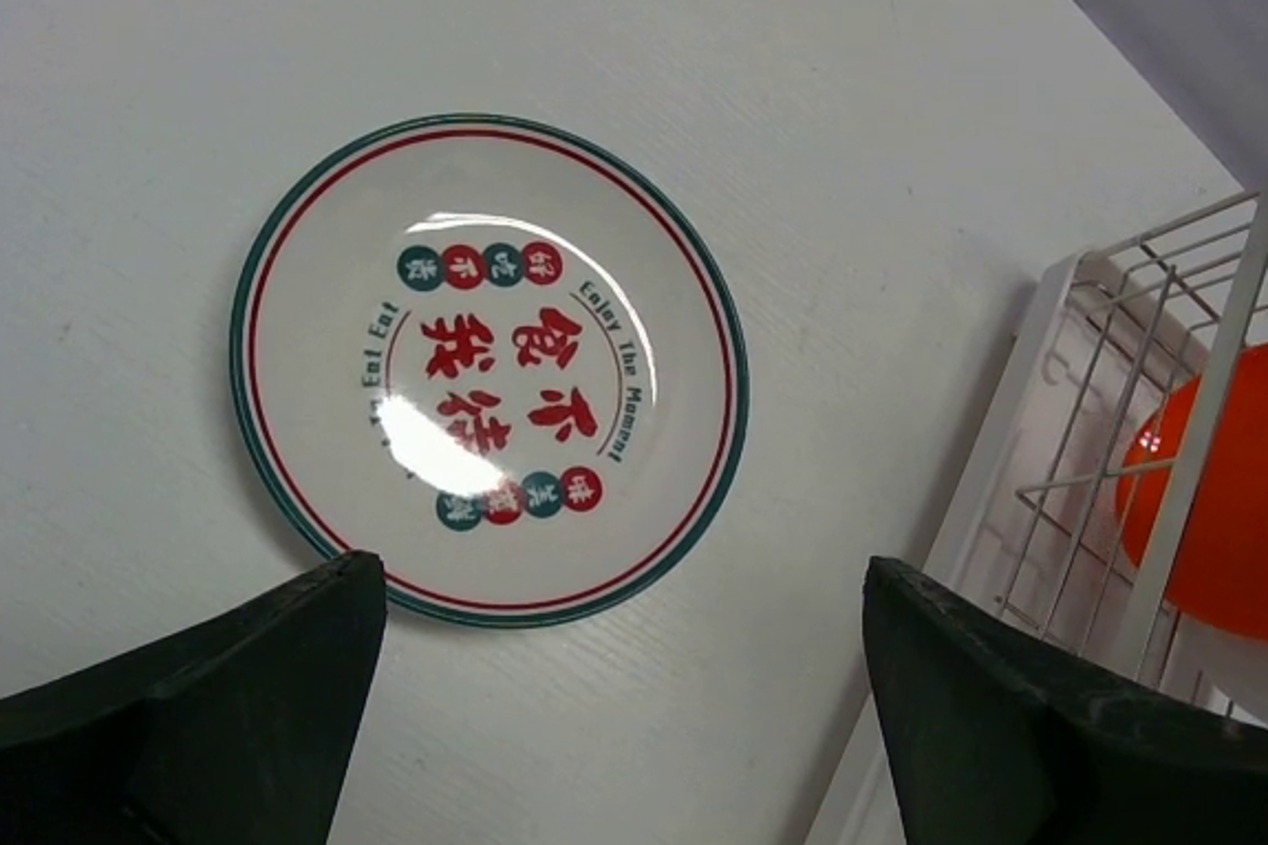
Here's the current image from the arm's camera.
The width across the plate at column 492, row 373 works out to 7.9 inches.
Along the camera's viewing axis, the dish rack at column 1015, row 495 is 17.3 inches out.
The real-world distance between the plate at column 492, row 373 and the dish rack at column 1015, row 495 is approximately 10.7 inches.
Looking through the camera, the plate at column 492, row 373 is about 13.5 inches away.
